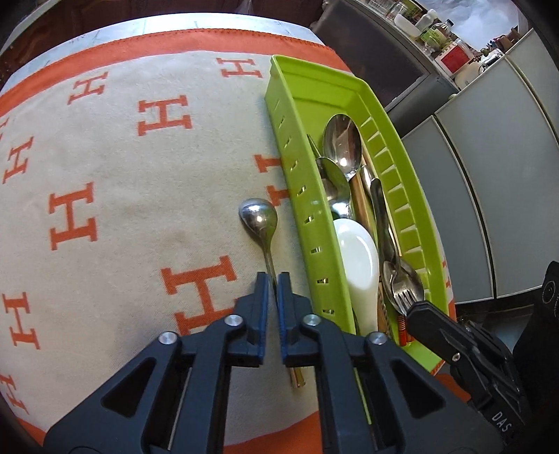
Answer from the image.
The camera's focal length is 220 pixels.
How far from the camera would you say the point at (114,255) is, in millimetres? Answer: Around 109 mm.
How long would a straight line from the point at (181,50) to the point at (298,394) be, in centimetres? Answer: ~36.1 cm
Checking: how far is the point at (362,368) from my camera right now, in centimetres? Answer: The depth is 6.2 cm.
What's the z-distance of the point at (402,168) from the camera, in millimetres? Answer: It's 174 mm away.
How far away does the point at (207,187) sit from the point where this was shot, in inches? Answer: 5.7 in.
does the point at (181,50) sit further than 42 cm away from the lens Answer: no
